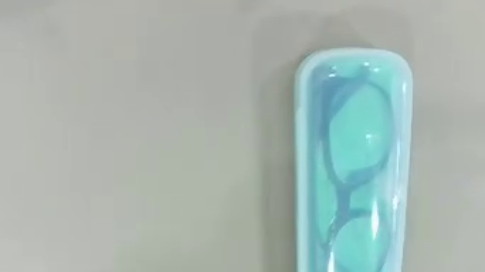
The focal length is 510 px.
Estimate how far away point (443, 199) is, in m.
0.32
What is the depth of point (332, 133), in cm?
26.5
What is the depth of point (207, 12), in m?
0.24
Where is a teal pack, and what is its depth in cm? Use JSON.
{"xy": [353, 92], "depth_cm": 26.1}
